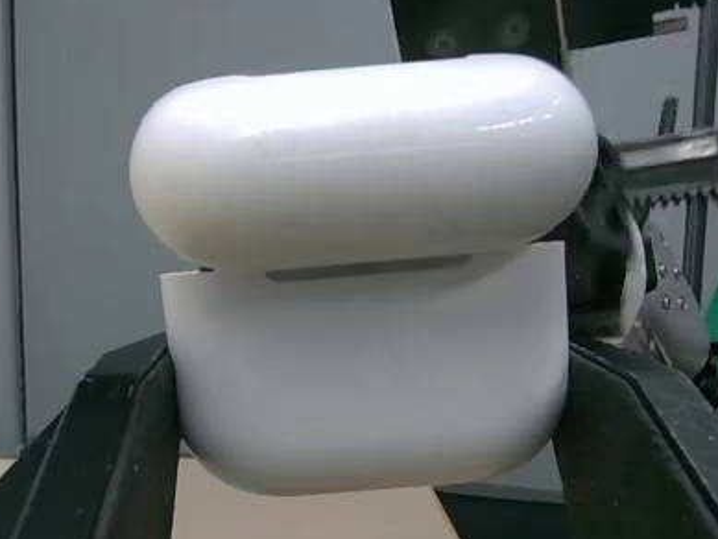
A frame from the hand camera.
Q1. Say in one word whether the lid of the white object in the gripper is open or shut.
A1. Open

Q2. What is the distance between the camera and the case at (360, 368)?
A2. From the lens, the case at (360, 368) is about 87 millimetres away.

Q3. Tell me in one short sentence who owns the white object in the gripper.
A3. The photo doesn't show who owns it.

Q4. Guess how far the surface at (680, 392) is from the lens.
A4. From the viewpoint of this photo, the surface at (680, 392) is 79 millimetres away.

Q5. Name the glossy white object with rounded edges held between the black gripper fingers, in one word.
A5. Case

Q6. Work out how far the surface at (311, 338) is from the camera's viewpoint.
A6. The distance between the lens and the surface at (311, 338) is 87 millimetres.

